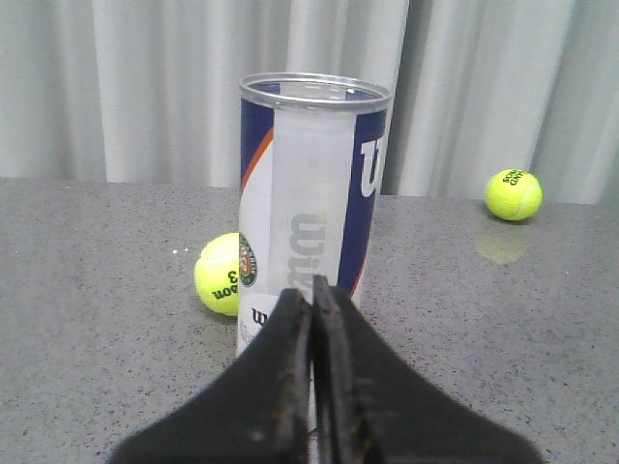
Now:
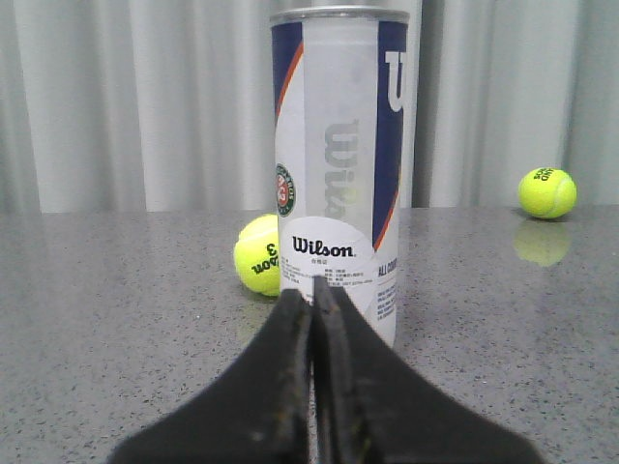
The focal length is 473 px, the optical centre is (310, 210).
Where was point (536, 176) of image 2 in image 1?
[505, 179]
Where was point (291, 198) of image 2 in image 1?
[253, 273]
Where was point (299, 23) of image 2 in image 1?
[270, 109]
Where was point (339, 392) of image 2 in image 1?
on the gripper
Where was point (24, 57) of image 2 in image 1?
out of view
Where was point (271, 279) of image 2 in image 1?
[230, 306]
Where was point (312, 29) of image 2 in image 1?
[285, 118]
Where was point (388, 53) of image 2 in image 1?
[364, 145]
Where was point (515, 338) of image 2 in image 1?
[463, 383]
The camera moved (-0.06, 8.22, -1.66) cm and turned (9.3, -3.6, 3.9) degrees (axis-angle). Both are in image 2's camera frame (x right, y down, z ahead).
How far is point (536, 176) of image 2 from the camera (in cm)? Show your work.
Match in image 1: (505, 179)
Lens distortion: small
With the camera's turn undone = (505, 179) rotated by (-9.3, 3.6, -3.9) degrees = (541, 241)
Disparity in y = 241 - 176 = 65 px
Pixels from centre = 241 - 210 = 31 px
Depth = (focal length · move down - pixels from centre · move ahead) / disparity = (473 · 8.22 - 31 · (-1.66)) / 65 = (3888.06 - (-51.46)) / 65 = 3939.52 / 65 = 60.6 cm
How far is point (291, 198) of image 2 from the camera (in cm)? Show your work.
Match in image 1: (253, 273)
Lens distortion: small
With the camera's turn undone = (253, 273) rotated by (-9.3, 3.6, -3.9) degrees = (289, 356)
Disparity in y = 356 - 198 = 158 px
Pixels from centre = 356 - 210 = 146 px
Depth = (focal length · move down - pixels from centre · move ahead) / disparity = (473 · 8.22 - 146 · (-1.66)) / 158 = (3888.06 - (-242.36)) / 158 = 4130.42 / 158 = 26.1 cm
